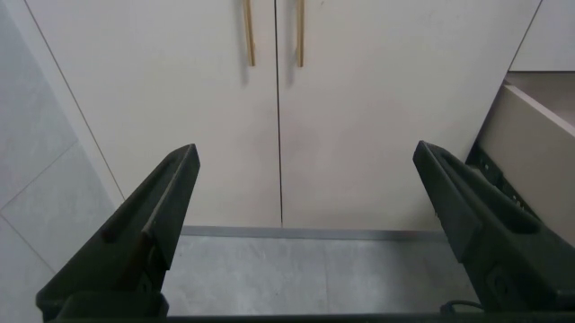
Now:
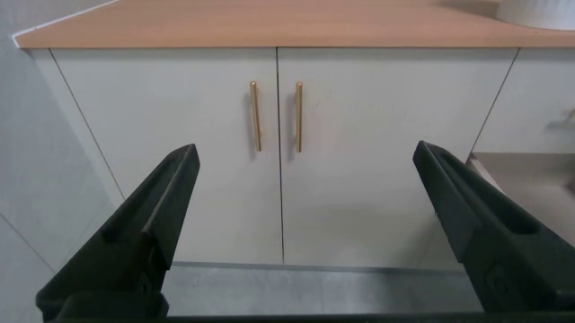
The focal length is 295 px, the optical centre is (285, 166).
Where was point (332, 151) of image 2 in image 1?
[340, 70]
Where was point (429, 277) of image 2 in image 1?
[445, 246]
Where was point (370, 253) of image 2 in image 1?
[381, 212]
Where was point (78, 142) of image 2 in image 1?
[36, 61]
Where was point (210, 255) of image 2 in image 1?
[198, 216]
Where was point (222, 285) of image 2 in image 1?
[212, 254]
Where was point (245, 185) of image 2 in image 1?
[237, 120]
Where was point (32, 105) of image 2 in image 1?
out of view
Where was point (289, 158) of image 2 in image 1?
[288, 81]
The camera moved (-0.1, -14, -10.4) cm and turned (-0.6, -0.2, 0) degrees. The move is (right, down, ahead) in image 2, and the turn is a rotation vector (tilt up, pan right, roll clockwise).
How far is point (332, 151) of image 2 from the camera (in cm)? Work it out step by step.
Match in image 1: (340, 70)
Lens distortion: small
Without the rotation = (340, 70) rotated by (0.6, 0.2, 0) degrees = (341, 67)
Parallax in y = 67 - 151 = -84 px
Pixels from centre = 67 - 166 = -99 px
Depth = (focal length × move down - pixels from centre × move ahead) / parallax = (295 × (-14) - (-99) × (-10.4)) / (-84) = (-4130 - 1029.6) / (-84) = -5159.6 / (-84) = 61.4 cm
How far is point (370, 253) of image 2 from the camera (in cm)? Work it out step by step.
Match in image 1: (381, 212)
Lens distortion: small
Without the rotation = (381, 212) rotated by (0.6, 0.2, 0) degrees = (382, 209)
Parallax in y = 209 - 253 = -44 px
Pixels from centre = 209 - 166 = 43 px
Depth = (focal length × move down - pixels from centre × move ahead) / parallax = (295 × (-14) - 43 × (-10.4)) / (-44) = (-4130 - (-447.2)) / (-44) = -3682.8 / (-44) = 83.7 cm
